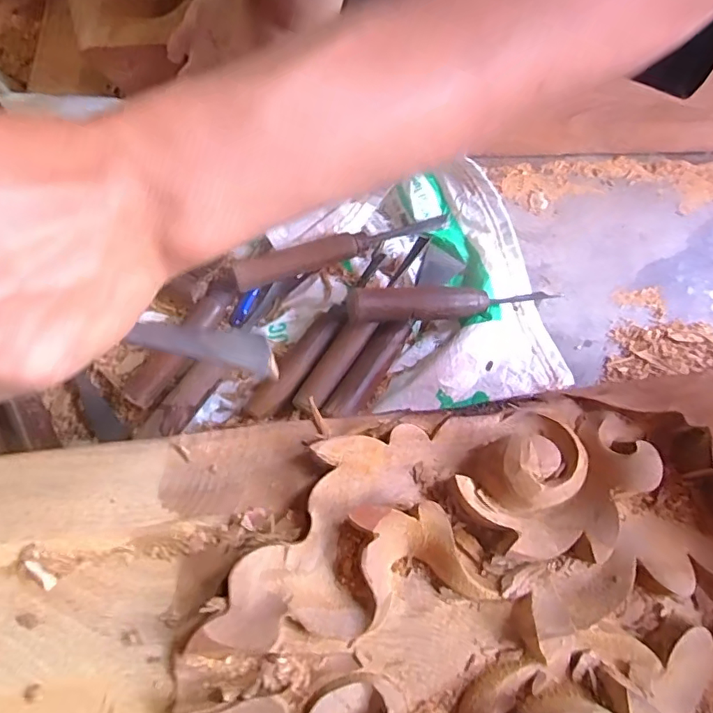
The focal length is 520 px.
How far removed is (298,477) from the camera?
1.004ft

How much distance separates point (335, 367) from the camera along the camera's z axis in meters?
0.461

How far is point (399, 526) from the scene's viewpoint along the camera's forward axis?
272 millimetres

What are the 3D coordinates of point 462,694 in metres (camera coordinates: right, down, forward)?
(0.053, 0.169, 0.261)

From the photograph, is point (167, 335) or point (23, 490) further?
point (23, 490)

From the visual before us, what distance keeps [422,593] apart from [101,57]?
1.549 feet

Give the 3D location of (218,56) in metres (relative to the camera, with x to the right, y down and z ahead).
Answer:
(-0.105, -0.228, 0.396)

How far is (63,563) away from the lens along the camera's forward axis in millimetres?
286

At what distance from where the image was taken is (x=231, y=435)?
0.325 metres

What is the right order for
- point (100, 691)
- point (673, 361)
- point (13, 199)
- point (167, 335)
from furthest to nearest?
1. point (673, 361)
2. point (100, 691)
3. point (167, 335)
4. point (13, 199)

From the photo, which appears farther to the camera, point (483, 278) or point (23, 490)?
point (483, 278)

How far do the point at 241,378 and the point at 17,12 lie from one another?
19.90 inches

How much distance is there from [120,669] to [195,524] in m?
0.075

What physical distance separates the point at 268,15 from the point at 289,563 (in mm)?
346

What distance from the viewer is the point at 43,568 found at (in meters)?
0.284

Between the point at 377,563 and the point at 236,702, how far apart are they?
0.091 m

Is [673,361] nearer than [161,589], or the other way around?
[161,589]

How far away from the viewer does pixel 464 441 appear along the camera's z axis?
31.1cm

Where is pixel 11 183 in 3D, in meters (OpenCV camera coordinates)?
(-0.091, -0.046, 0.138)

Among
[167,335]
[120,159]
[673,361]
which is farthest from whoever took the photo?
[673,361]

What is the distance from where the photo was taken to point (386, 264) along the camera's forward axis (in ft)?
1.663

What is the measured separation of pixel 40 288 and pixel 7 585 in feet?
0.731

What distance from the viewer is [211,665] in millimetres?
259
